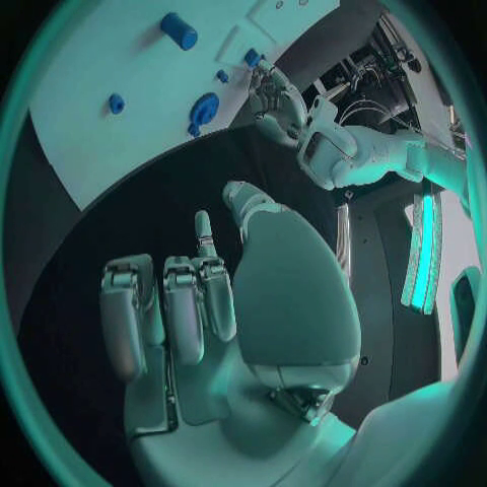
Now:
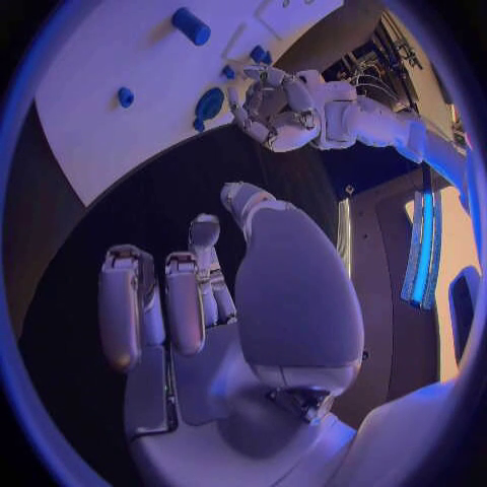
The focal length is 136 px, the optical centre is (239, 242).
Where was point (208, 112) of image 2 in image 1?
[203, 117]
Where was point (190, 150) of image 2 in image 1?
[185, 155]
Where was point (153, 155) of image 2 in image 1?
[148, 160]
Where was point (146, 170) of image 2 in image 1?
[141, 176]
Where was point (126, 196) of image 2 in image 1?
[121, 201]
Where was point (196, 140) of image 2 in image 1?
[192, 145]
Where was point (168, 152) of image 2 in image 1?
[164, 157]
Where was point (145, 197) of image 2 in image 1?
[140, 202]
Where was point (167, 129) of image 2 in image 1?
[162, 134]
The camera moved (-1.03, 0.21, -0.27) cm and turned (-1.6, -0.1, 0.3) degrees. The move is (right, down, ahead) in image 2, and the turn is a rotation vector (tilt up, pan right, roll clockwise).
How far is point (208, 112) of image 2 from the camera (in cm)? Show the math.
Same point in image 1: (203, 117)
Lens distortion: too large to triangulate
Depth by eye ≈ 19.9 cm
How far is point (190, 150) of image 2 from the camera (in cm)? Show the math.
Same point in image 1: (185, 155)
Lens distortion: too large to triangulate
Depth by eye ≈ 26.1 cm
